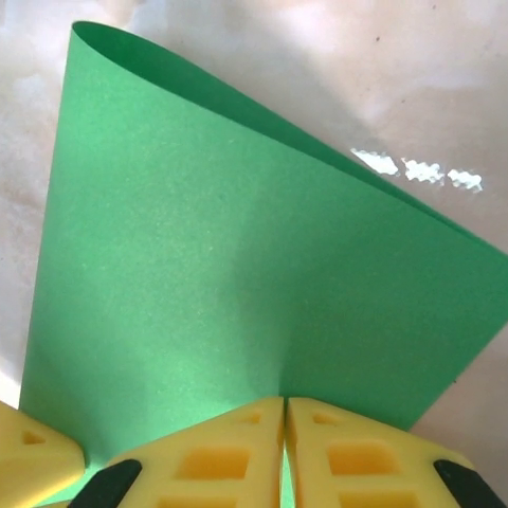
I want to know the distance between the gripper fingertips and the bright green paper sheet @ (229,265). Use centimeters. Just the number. 4
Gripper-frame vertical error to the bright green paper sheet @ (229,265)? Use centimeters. up: 4
